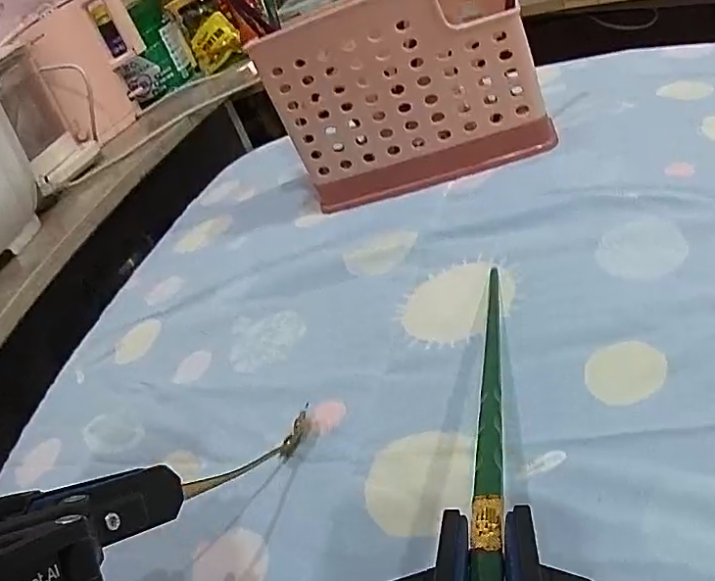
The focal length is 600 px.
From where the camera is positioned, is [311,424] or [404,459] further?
[311,424]

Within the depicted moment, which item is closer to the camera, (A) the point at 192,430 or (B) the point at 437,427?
(B) the point at 437,427

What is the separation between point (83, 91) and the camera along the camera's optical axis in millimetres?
825

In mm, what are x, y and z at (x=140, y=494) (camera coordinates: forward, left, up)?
(178, 72, -61)

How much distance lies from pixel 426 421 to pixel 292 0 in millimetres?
1022

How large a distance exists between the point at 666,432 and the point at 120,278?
73.9 centimetres

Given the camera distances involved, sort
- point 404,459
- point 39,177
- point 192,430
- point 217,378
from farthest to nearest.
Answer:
point 39,177 → point 217,378 → point 192,430 → point 404,459

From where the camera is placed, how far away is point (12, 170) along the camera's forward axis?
56.8cm

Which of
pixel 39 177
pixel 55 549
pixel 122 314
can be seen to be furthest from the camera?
pixel 39 177

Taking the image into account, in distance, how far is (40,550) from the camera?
0.337 feet

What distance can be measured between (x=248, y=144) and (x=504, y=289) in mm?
710

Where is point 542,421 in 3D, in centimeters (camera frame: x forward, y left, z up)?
(22.7, -7.2, -5.1)

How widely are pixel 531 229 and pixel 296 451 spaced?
6.88 inches

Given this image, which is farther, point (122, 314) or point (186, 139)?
point (186, 139)

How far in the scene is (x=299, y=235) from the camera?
45.1 cm

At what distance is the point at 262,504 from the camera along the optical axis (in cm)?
25.9

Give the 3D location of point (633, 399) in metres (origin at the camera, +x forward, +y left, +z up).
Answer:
(0.214, -0.106, -0.041)

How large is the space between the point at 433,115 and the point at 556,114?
4.43 inches

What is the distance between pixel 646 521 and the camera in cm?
17.3

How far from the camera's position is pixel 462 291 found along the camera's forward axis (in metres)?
0.314

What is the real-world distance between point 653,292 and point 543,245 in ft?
0.245

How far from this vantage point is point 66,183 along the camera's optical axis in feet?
2.274

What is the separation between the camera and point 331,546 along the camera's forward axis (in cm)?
22.5
